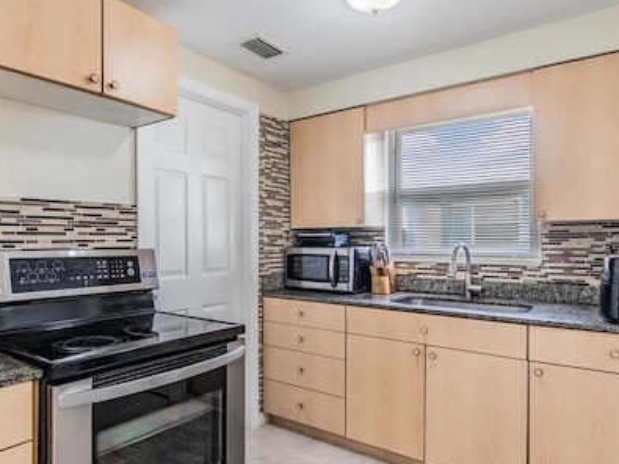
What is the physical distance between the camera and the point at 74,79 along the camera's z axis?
5.39 ft

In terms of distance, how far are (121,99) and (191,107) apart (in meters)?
0.94

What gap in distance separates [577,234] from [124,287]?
2.26 metres

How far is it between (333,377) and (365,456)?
458mm

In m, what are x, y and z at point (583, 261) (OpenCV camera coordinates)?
(1.38, 0.15, 2.57)

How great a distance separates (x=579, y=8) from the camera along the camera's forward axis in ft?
7.72

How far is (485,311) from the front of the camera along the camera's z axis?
252 cm

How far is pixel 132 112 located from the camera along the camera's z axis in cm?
198

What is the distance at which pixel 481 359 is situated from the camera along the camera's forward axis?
2259 millimetres

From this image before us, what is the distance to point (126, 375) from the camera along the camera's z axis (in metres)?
1.36

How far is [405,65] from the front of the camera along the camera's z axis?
2.93m

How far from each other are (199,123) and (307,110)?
34.7 inches

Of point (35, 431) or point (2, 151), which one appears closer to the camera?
point (35, 431)

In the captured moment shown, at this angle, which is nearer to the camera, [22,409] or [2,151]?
[22,409]

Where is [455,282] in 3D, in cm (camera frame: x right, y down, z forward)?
(85, 31, 291)

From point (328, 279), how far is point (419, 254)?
23.9 inches

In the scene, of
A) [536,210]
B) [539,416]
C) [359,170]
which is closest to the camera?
[539,416]

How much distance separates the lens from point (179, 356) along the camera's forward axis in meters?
1.53

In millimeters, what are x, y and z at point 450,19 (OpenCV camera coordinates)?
(662, -1010, 2396)

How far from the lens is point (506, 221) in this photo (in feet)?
9.26

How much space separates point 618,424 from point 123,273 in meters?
2.11

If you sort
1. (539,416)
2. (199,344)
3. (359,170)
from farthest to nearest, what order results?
(359,170) → (539,416) → (199,344)

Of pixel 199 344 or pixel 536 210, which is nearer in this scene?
pixel 199 344
